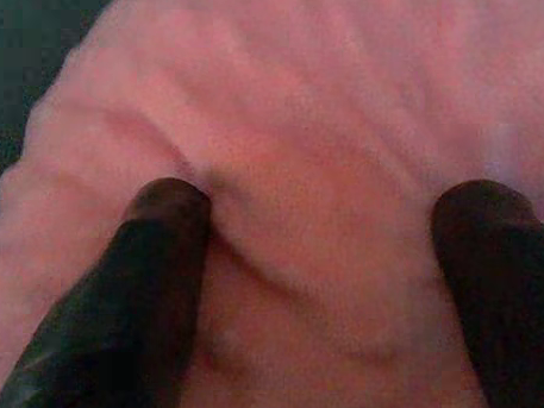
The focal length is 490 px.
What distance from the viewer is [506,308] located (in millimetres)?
68

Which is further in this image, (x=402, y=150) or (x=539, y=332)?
(x=402, y=150)

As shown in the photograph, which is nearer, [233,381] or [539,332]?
[539,332]

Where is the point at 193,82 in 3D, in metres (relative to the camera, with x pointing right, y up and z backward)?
(-0.018, 0.028, -0.111)

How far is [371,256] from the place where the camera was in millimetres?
93

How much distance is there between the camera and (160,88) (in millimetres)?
114

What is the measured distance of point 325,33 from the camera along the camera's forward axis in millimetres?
108

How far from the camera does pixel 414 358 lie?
8.5cm

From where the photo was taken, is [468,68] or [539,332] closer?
[539,332]

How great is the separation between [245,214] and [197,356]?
28mm

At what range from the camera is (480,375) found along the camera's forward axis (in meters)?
0.076

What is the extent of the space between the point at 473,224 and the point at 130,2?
0.364 feet

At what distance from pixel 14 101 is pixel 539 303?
175mm

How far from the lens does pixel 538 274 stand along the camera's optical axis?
2.57 inches

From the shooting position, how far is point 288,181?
9.8cm

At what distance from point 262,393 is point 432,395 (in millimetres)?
29

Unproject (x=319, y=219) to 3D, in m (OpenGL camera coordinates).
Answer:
(0.009, -0.003, -0.094)

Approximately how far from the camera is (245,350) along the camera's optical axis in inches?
3.51

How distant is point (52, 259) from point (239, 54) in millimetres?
60

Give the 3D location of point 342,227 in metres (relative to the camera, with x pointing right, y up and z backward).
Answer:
(0.014, -0.005, -0.094)

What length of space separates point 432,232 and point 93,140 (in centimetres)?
8.0
